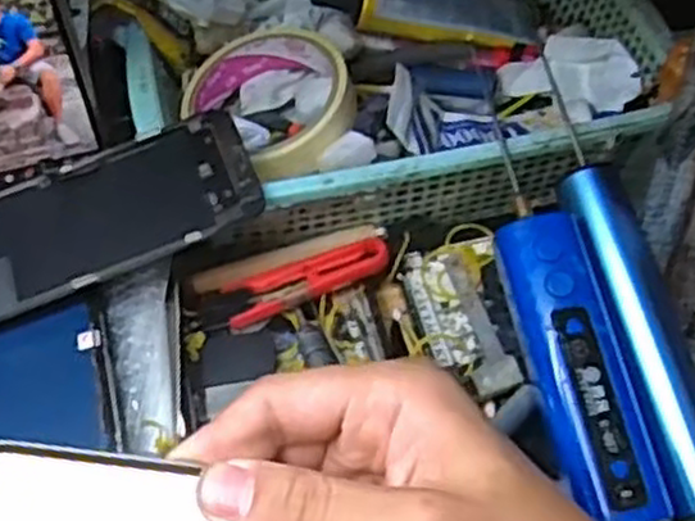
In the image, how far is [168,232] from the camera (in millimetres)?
404

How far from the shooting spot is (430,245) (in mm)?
479

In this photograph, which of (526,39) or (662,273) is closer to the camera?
(662,273)

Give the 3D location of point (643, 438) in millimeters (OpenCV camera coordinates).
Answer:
(116, 70, 372)

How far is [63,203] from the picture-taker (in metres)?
0.426

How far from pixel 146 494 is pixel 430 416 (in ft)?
0.275

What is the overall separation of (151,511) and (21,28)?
0.253m

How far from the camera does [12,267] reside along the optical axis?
0.404m

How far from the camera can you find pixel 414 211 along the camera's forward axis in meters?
0.466

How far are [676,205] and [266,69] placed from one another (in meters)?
0.241

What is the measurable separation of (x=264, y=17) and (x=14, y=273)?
220 millimetres

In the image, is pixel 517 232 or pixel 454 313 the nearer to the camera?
pixel 517 232

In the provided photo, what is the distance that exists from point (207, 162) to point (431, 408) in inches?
7.94

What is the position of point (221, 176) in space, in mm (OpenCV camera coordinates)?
(-57, -38, 418)

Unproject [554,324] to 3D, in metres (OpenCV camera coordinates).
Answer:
(0.084, 0.026, 0.381)

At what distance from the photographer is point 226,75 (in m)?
0.506

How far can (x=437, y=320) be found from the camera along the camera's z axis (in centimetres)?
45.5

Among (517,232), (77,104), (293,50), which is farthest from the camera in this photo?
(293,50)

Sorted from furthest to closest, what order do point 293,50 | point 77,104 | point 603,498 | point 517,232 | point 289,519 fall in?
point 293,50, point 77,104, point 517,232, point 603,498, point 289,519

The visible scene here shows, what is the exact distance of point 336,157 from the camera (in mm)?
457

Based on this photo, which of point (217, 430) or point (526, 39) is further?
point (526, 39)

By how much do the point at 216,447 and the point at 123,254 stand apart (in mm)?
158

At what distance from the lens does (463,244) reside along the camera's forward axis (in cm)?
47.7
